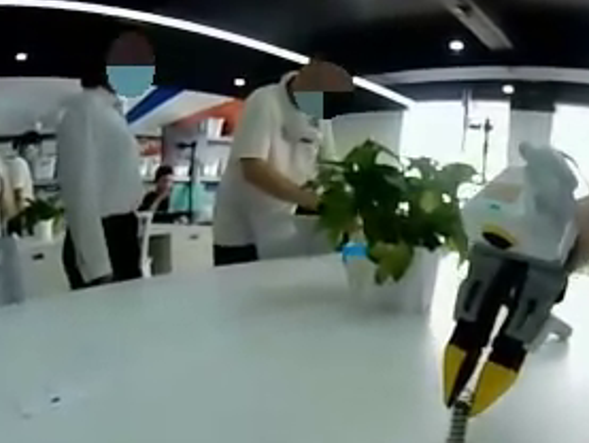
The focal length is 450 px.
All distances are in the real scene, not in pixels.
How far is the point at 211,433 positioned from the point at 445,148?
5.726 metres

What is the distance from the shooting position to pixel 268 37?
201.09 inches

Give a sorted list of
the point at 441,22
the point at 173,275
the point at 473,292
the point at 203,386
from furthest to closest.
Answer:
the point at 441,22 → the point at 173,275 → the point at 203,386 → the point at 473,292

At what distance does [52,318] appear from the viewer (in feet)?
2.520

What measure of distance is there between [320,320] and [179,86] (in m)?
5.099

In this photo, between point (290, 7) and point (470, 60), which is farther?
point (470, 60)

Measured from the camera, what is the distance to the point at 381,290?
839 mm

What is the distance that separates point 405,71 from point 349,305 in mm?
5168

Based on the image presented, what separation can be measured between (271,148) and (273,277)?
496mm

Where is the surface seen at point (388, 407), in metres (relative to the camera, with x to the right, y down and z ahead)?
(0.091, 0.185, 0.415)

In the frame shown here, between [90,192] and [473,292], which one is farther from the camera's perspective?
[90,192]

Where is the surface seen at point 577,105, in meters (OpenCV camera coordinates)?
(3.089, -1.562, 4.406)

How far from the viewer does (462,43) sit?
4.690m

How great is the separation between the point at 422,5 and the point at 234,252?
3586 millimetres

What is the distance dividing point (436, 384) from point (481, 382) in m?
0.204

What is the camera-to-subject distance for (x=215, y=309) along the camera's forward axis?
824 millimetres

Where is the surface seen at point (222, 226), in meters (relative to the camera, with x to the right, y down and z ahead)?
(-0.255, 0.011, 1.585)

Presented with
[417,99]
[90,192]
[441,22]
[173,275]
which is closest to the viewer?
[173,275]

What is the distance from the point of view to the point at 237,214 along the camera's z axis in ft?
5.081

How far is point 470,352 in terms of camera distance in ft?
1.008

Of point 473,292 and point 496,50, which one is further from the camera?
point 496,50

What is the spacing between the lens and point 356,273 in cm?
89.0

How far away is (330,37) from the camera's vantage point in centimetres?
502.4
